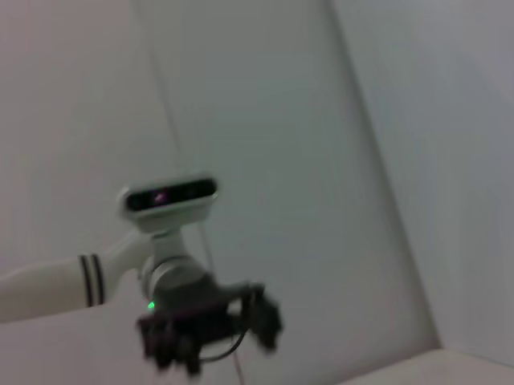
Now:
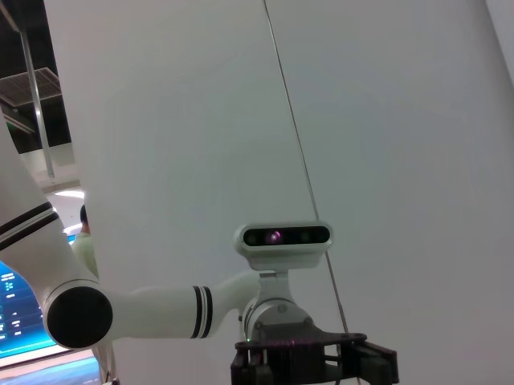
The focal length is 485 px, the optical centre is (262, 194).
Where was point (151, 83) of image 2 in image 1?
[14, 75]
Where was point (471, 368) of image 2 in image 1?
[330, 339]
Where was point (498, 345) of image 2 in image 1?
[351, 316]
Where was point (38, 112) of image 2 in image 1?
out of view
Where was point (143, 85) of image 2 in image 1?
[5, 77]
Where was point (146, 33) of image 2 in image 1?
[9, 23]
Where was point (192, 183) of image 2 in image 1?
[63, 179]
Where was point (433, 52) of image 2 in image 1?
[293, 60]
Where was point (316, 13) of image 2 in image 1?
[187, 15]
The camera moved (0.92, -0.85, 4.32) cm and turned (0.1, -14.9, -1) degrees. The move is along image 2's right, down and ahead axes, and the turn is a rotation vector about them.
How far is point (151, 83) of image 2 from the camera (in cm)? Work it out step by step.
In image 1: (14, 75)
Lens distortion: small
Without the rotation = (14, 75) rotated by (-0.1, 14.9, 1) degrees = (159, 84)
Disparity in x = 159 - 151 = 8 px, too small to triangulate
Estimated depth ~ 83.2 cm
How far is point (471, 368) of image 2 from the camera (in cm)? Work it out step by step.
In image 1: (330, 339)
Lens distortion: small
Without the rotation = (330, 339) rotated by (-0.1, 14.9, 1) degrees = (464, 353)
Disparity in y = 353 - 368 = -15 px
Pixels from centre = 353 - 194 = 159 px
Depth = (focal length * move down - pixels from centre * move ahead) / disparity = (485 * (-0.85) - 159 * 4.32) / (-15) = (-412.25 - 686.88) / (-15) = -1099.13 / (-15) = 73.3 cm
